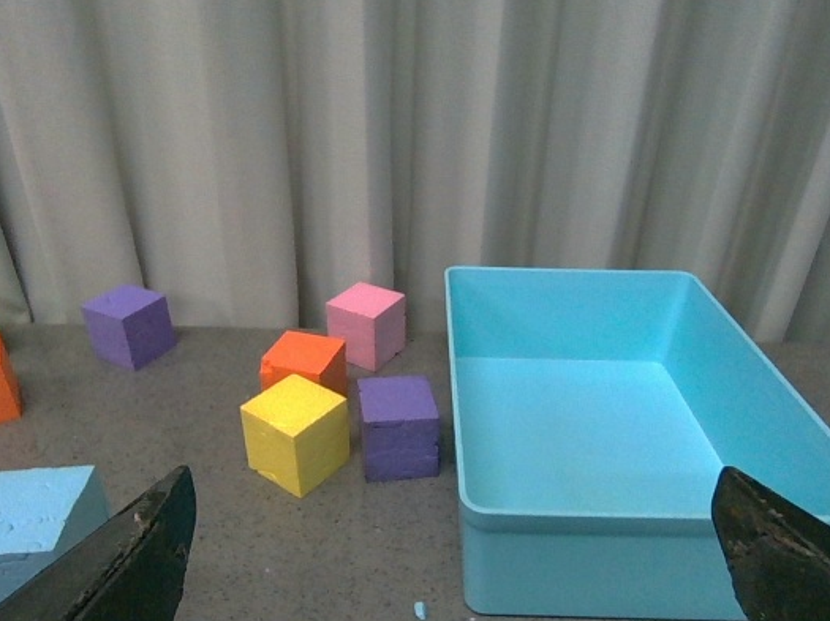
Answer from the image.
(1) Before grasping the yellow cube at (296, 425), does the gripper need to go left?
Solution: Yes.
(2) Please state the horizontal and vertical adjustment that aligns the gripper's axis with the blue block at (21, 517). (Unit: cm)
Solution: 20.4 cm to the left, 17.6 cm down.
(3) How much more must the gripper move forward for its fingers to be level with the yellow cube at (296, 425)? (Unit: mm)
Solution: Roughly 296 mm.
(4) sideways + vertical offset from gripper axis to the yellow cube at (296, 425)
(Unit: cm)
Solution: 7.8 cm to the left, 21.7 cm down.
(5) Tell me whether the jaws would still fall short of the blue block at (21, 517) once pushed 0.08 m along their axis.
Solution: Yes.
